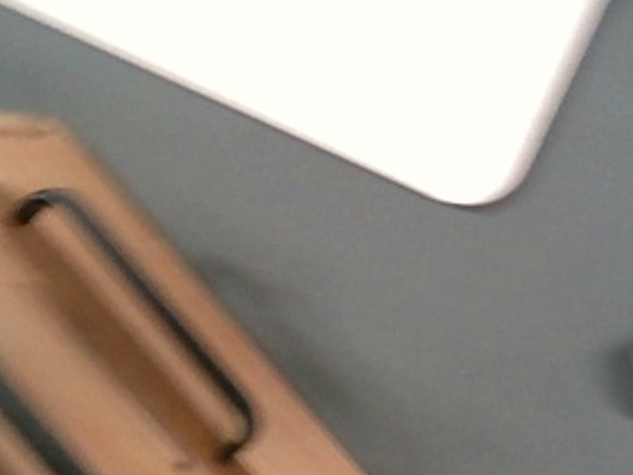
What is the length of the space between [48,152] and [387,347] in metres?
0.240

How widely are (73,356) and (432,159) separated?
0.785 ft

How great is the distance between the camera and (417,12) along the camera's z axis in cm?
52.2

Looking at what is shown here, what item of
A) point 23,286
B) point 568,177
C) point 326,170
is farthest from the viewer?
point 326,170

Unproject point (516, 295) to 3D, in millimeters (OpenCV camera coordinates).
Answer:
(122, 35, 523)

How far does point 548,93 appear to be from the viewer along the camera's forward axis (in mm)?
506

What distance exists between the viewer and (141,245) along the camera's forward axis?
0.559 metres

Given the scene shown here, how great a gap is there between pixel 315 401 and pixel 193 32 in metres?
0.244

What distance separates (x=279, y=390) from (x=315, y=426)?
33mm

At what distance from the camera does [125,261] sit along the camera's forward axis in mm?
475

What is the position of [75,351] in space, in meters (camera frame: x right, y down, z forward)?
(-0.113, 0.055, 0.418)

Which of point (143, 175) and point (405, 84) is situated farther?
point (143, 175)

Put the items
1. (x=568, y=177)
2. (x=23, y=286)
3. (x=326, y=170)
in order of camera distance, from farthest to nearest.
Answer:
(x=326, y=170), (x=568, y=177), (x=23, y=286)

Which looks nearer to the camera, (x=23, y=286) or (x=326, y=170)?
(x=23, y=286)

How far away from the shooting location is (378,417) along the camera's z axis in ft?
1.822

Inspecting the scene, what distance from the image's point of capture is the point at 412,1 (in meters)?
0.522

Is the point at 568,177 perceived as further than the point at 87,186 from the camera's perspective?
No

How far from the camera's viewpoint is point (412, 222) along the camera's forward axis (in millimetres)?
537

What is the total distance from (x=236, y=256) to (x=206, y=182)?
0.051 meters

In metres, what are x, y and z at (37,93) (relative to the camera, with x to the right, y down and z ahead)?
(-0.180, -0.092, 0.596)

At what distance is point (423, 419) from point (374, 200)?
14.3 cm

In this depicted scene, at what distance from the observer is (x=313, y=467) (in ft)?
1.699

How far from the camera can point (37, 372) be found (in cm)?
38.5
